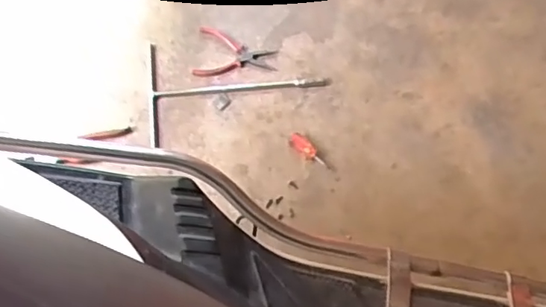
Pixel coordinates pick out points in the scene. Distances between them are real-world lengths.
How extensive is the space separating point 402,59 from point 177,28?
16.48 inches

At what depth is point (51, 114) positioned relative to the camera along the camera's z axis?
0.913 meters

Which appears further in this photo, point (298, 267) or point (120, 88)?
point (120, 88)

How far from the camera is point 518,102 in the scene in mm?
1067

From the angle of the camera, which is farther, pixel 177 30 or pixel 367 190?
pixel 177 30

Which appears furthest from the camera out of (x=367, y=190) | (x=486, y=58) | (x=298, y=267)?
(x=486, y=58)

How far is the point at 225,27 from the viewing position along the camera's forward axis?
3.580 ft

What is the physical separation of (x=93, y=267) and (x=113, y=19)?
885 mm

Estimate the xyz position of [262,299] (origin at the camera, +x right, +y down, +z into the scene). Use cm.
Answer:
(-1.1, 14.4, 57.2)

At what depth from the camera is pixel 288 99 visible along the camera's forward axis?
40.75 inches

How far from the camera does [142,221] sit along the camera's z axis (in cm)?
55.4

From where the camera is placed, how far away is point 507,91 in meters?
1.075

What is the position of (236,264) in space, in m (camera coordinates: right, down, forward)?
(-0.035, 0.106, 0.560)

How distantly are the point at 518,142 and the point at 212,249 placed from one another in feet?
2.312

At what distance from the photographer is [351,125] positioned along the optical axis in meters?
1.020

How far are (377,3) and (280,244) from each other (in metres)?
0.632

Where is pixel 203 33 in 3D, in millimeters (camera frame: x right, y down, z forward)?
(-130, -223, 1087)

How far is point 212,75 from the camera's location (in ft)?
3.443

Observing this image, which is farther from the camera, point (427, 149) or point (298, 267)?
point (427, 149)

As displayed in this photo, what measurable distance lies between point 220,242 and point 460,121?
2.042 ft

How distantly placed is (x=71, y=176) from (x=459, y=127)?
70.4 cm

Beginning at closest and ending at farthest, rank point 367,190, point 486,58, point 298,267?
point 298,267, point 367,190, point 486,58

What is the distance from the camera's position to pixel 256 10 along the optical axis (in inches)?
42.94
